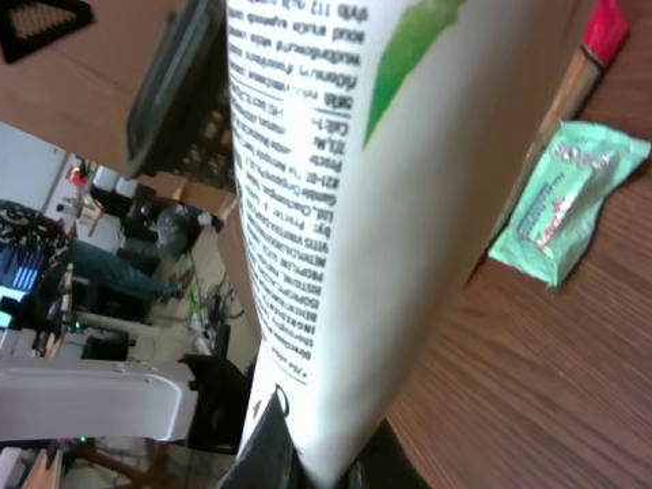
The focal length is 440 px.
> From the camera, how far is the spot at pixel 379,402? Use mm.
~68 millimetres
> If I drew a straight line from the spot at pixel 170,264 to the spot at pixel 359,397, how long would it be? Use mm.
~3621 millimetres
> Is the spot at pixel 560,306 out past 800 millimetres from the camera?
No
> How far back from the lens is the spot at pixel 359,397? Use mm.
~66 millimetres
